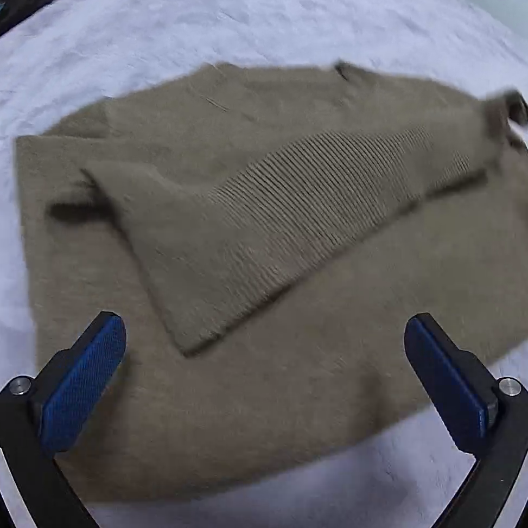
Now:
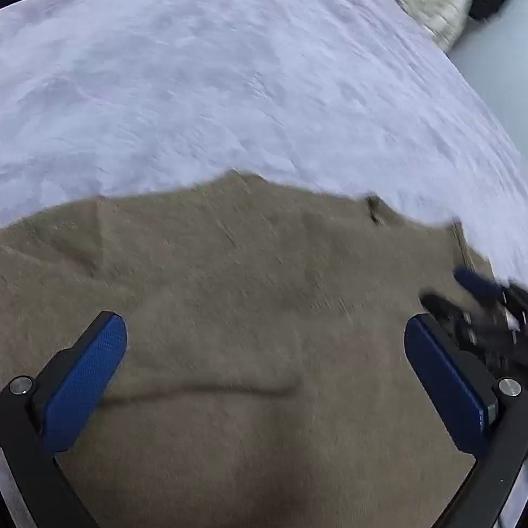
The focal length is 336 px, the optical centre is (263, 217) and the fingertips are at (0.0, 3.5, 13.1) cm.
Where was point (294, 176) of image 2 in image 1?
[263, 61]
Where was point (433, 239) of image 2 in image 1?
[413, 86]
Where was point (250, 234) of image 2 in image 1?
[229, 97]
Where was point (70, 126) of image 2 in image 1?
[79, 74]
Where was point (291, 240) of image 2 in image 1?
[267, 97]
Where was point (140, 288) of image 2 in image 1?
[139, 140]
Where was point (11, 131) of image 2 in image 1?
[36, 91]
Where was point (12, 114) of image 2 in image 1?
[35, 83]
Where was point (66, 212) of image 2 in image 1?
[80, 113]
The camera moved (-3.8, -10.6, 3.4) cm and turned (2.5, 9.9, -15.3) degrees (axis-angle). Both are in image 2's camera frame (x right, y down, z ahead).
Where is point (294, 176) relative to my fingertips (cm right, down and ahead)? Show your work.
Same point in image 1: (263, 61)
Lens distortion: too large to triangulate
Depth by eye: about 27.6 cm
Right of the camera = (x - centre x) * depth / focal length = (294 - 263) * 27.6 / 336 = 2.5 cm
Down from the camera = (y - centre y) * depth / focal length = (176 - 217) * 27.6 / 336 = -3.4 cm
Offset = (right, down, depth) - fingertips = (2.5, -3.4, 27.6) - (0.0, 3.5, 13.1) = (2.5, -6.9, 14.5) cm
Would the fingertips close on that exact spot? no
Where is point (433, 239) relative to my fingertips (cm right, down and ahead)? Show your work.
Same point in image 1: (413, 86)
Lens distortion: too large to triangulate
Depth by eye: about 30.7 cm
Right of the camera: about 17.2 cm
Down from the camera: about 2.1 cm
Offset = (right, down, depth) - fingertips = (17.2, 2.1, 30.7) - (0.0, 3.5, 13.1) = (17.2, -1.4, 17.6) cm
Would the fingertips close on that exact spot? no
